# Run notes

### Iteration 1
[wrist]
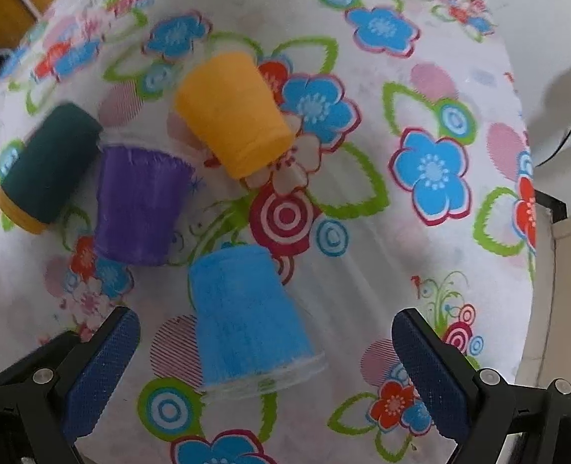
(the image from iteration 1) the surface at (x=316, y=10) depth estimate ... 11 in
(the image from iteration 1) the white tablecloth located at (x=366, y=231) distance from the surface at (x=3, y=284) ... 14 in

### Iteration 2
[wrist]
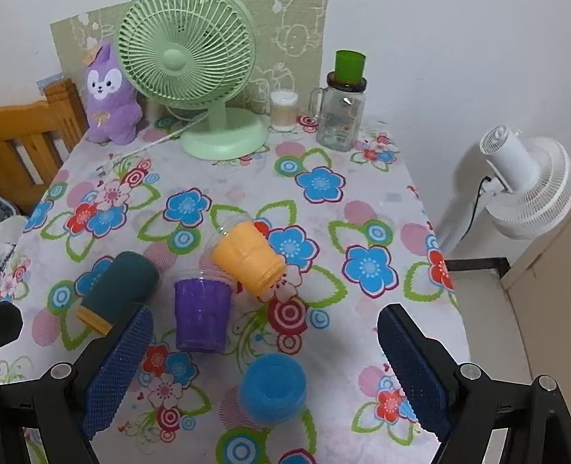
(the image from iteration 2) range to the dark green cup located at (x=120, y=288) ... 12 in
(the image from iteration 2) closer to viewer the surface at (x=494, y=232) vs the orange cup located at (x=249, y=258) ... the orange cup located at (x=249, y=258)
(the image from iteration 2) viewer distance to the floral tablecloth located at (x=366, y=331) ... 14 in
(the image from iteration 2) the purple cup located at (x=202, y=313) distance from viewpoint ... 12 in
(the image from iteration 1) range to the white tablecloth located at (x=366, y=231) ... 9 in
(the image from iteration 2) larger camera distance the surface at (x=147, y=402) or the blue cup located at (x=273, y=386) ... the surface at (x=147, y=402)
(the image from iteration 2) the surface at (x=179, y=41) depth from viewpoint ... 13 in
